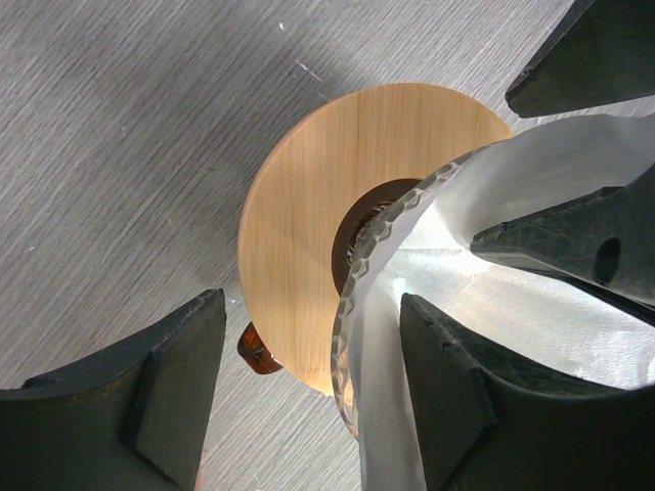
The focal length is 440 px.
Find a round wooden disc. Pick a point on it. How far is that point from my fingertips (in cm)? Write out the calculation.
Where the fingertips would meet: pixel (310, 301), depth ≈ 14.9 cm
Round wooden disc: pixel (398, 128), depth ≈ 14.9 cm
Forward = object depth - fingertip depth = 14.9 - 14.9 = 0.0 cm
Right of the fingertips ≈ 3.0 cm
Down from the fingertips ≈ -5.8 cm
Total distance = √(forward² + right² + down²) = √(0.0² + 3.0² + (-5.8)²) = 6.5 cm
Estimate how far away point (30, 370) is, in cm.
22.8
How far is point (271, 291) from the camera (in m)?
0.151
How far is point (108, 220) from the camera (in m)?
0.221
